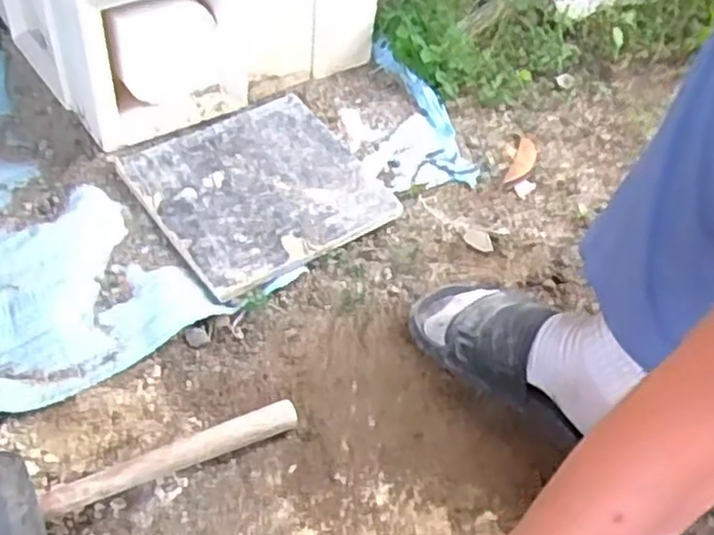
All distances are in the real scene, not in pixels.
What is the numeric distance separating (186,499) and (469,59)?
74.1 centimetres

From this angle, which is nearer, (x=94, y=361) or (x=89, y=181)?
(x=94, y=361)

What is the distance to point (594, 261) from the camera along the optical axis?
63.8 cm

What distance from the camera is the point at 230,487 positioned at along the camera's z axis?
0.630 meters

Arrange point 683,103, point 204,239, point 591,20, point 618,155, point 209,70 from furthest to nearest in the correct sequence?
point 591,20
point 618,155
point 209,70
point 204,239
point 683,103

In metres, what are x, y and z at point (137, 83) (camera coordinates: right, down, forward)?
(-0.259, -0.218, 0.867)

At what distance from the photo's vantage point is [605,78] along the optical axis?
1.168 meters

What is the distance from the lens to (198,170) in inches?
33.47

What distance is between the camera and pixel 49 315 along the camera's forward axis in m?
0.718

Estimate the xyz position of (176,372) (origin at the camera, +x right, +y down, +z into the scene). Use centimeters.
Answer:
(-17.4, 10.1, 70.8)

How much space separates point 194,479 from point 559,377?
1.067 feet

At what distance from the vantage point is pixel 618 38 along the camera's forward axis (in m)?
1.221

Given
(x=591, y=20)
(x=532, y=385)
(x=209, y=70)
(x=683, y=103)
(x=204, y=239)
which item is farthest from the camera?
(x=591, y=20)

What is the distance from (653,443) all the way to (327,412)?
16.56 inches

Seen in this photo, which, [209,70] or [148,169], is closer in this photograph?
[148,169]

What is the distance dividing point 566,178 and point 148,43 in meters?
0.543

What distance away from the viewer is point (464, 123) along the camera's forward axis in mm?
1034

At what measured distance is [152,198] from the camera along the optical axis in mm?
821

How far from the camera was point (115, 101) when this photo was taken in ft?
2.790

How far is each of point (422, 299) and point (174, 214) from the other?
0.285 meters

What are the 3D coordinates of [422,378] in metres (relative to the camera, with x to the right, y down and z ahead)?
(0.064, 0.109, 0.730)

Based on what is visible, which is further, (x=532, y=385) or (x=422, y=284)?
(x=422, y=284)

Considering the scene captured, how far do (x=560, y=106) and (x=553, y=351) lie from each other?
22.17 inches
